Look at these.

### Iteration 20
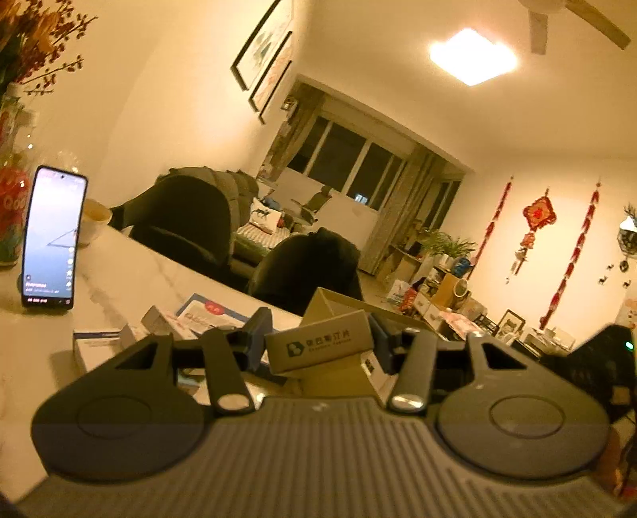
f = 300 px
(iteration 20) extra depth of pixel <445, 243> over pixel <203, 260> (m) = 2.46
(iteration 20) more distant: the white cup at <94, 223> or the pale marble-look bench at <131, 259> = pale marble-look bench

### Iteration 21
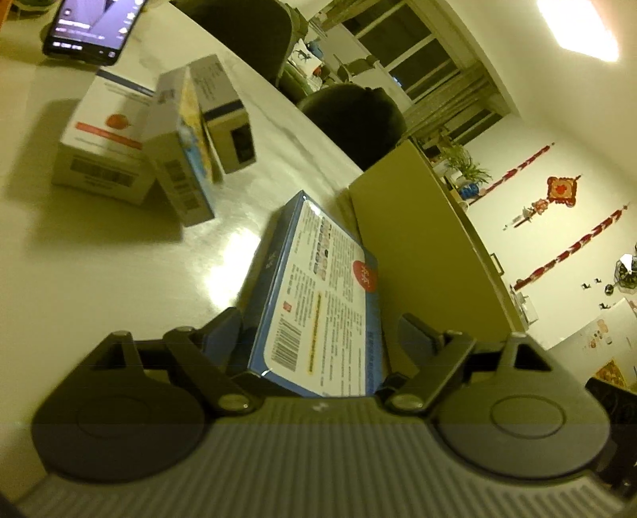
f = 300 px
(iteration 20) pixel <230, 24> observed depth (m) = 1.05
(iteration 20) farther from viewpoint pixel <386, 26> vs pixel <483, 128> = pixel <483, 128>
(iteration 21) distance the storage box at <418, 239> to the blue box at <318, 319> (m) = 0.16
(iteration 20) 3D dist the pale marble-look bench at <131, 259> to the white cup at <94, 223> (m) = 0.11
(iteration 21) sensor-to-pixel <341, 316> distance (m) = 0.20
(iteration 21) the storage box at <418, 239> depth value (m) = 0.29
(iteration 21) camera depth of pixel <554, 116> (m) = 2.68
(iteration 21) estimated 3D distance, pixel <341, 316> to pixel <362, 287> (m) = 0.05
